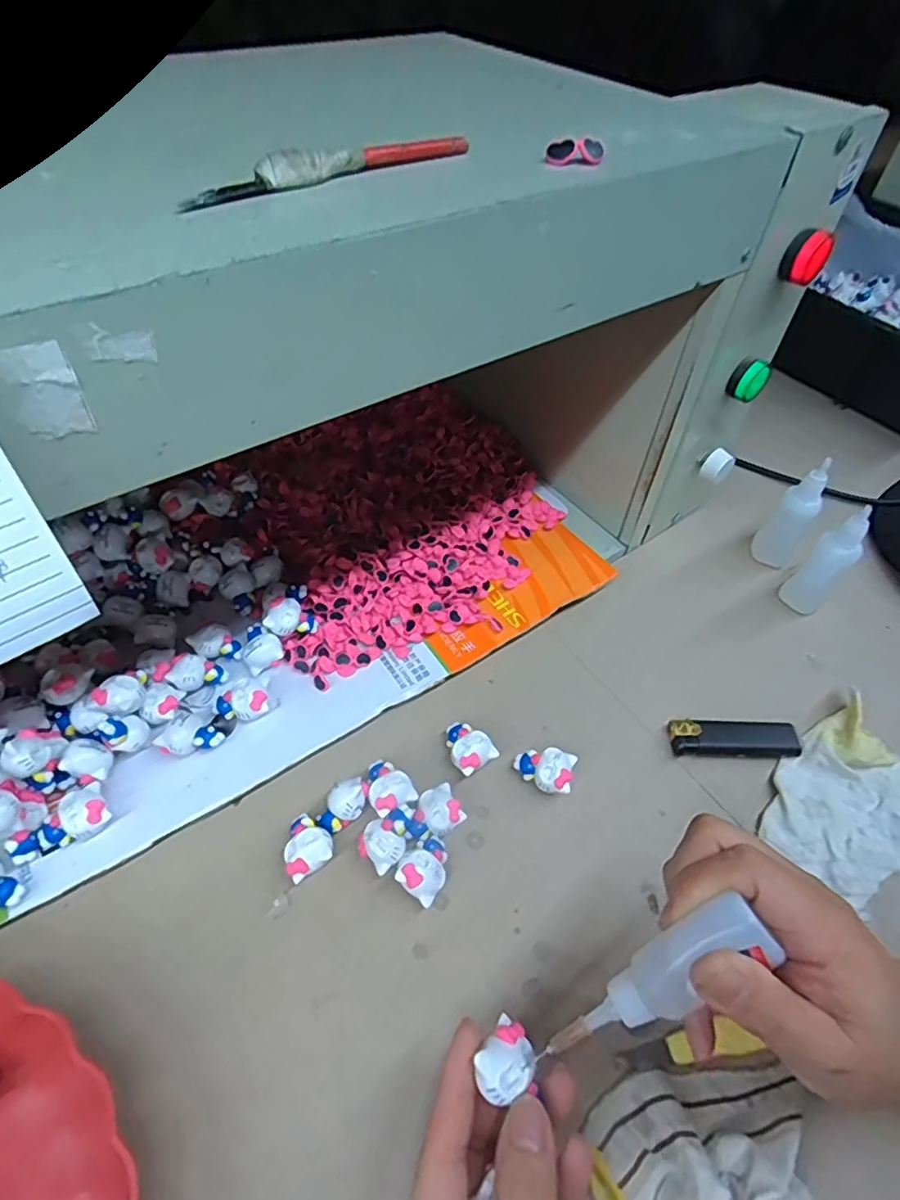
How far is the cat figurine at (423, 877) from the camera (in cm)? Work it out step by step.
Opposite edges: (441, 841), (405, 891)
True size across the line of sight: about 3.4 cm
Apparent size = sqrt((441 - 405)^2 + (891 - 841)^2) = 62 px
Focal length: about 600 px
Distance from the camera = focal length * true size / apparent size = 600 * 3.4 / 62 = 32.9 cm
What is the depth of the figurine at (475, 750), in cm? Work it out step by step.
Opposite edges: (453, 724), (482, 768)
True size across the line of sight: about 3.3 cm
Apparent size = sqrt((482 - 453)^2 + (768 - 724)^2) = 53 px
Distance from the camera = focal length * true size / apparent size = 600 * 3.3 / 53 = 37.4 cm
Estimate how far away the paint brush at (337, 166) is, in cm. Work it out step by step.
Opposite edges: (181, 203), (468, 142)
True size across the line of sight: about 10.7 cm
Apparent size = sqrt((468 - 181)^2 + (203 - 142)^2) = 293 px
Distance from the camera = focal length * true size / apparent size = 600 * 10.7 / 293 = 21.9 cm
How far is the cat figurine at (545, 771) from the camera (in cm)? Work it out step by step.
Opposite edges: (512, 764), (577, 764)
True size across the line of sight: about 3.9 cm
Apparent size = 577 - 512 = 65 px
Distance from the camera = focal length * true size / apparent size = 600 * 3.9 / 65 = 36.0 cm
